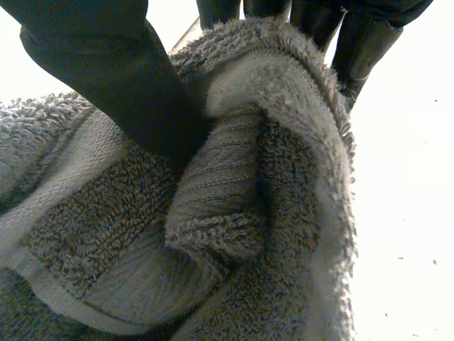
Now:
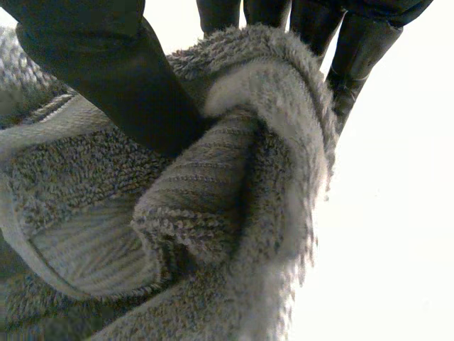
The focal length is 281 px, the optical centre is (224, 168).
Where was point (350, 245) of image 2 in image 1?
[417, 327]
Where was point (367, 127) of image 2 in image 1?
[407, 193]
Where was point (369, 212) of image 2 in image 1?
[430, 287]
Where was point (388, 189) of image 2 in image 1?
[446, 258]
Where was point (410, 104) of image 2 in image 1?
[449, 166]
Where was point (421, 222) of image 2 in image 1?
out of view
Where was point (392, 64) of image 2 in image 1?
[420, 127]
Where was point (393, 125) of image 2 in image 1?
[435, 188]
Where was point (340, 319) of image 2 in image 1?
out of view
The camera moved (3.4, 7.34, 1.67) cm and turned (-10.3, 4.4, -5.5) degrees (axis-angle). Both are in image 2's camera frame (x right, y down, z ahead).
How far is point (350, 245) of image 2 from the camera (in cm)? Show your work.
Same point in image 1: (417, 327)
Lens distortion: small
Corrected for the turn = (417, 327) rotated by (10.3, -4.4, 5.5) degrees = (361, 275)
Shift in y = 275 − 245 = 30 px
Pixels from centre = 275 − 168 = 107 px
Depth = (focal length × move down − pixels from centre × move ahead) / shift = (281 × 7.34 − 107 × 1.67) / 30 = (2062.54 − 178.69) / 30 = 1883.85 / 30 = 62.8 cm
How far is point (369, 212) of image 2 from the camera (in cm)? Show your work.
Same point in image 1: (430, 287)
Lens distortion: small
Corrected for the turn = (430, 287) rotated by (10.3, -4.4, 5.5) degrees = (379, 243)
Shift in y = 243 − 212 = 31 px
Pixels from centre = 243 − 168 = 75 px
Depth = (focal length × move down − pixels from centre × move ahead) / shift = (281 × 7.34 − 75 × 1.67) / 31 = (2062.54 − 125.25) / 31 = 1937.29 / 31 = 62.5 cm
